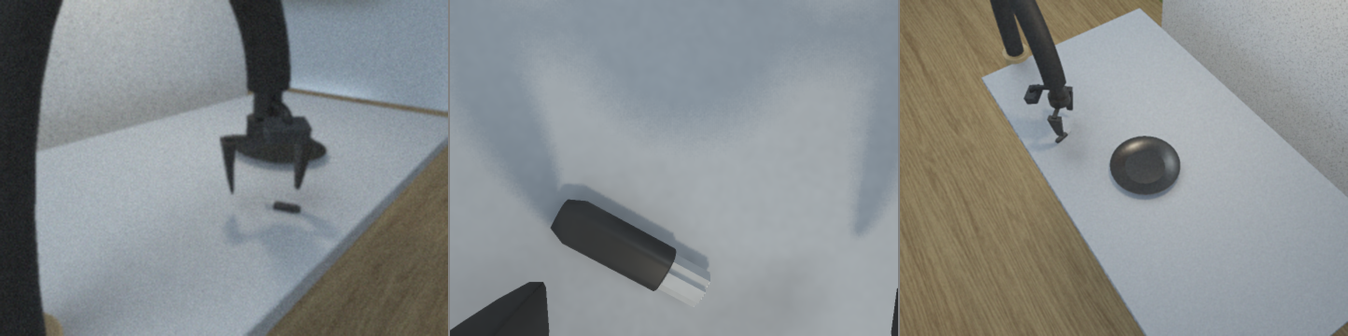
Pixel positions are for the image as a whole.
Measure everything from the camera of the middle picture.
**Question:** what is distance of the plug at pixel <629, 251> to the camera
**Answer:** 137 mm

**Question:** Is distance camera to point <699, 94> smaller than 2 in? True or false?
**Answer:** false

